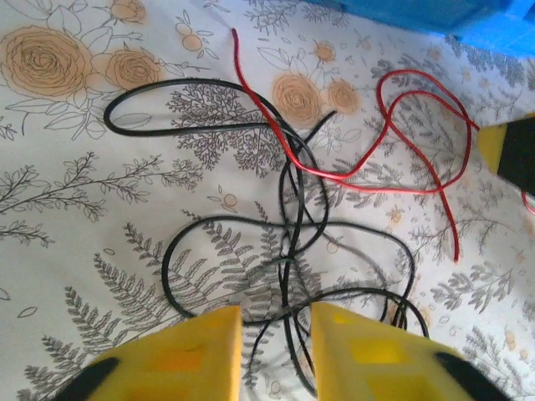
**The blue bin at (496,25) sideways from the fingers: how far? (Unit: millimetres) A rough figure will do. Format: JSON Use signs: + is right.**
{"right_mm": 202}

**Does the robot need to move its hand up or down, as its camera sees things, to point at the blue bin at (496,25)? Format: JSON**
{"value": "up"}

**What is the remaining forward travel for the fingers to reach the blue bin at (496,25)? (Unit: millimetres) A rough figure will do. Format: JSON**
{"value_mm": 263}

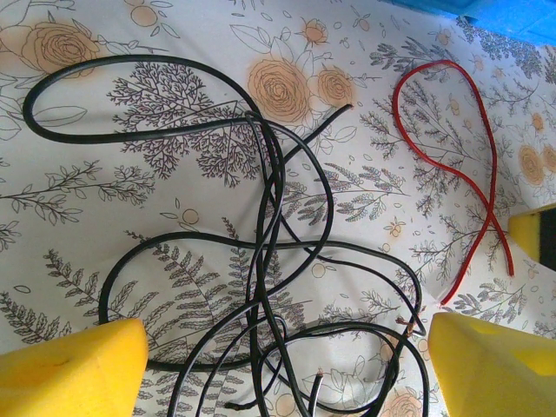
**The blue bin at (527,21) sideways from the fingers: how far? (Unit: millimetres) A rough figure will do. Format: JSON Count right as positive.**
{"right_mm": 207}

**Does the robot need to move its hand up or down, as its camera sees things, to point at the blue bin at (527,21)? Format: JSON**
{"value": "up"}

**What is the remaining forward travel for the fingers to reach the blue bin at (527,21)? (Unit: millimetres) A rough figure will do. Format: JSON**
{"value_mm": 258}

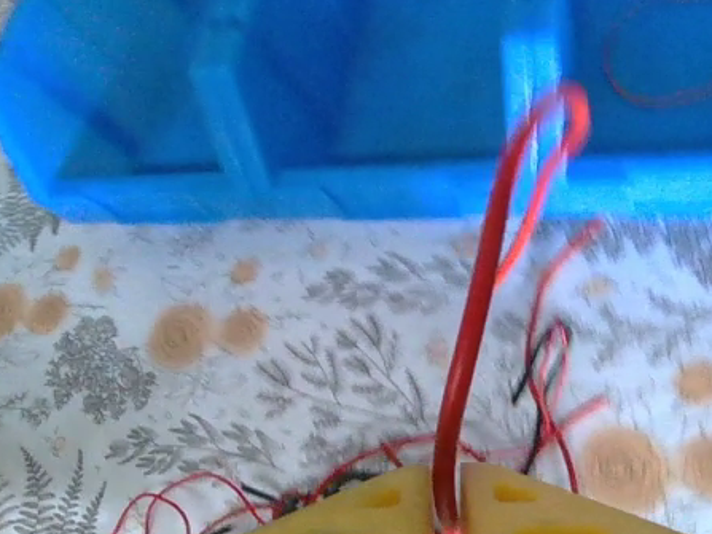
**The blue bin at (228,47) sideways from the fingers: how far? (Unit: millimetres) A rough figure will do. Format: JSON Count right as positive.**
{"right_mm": -101}

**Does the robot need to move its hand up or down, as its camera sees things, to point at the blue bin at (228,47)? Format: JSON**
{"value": "up"}

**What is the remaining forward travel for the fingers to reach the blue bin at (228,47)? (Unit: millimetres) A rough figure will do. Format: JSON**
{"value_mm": 244}

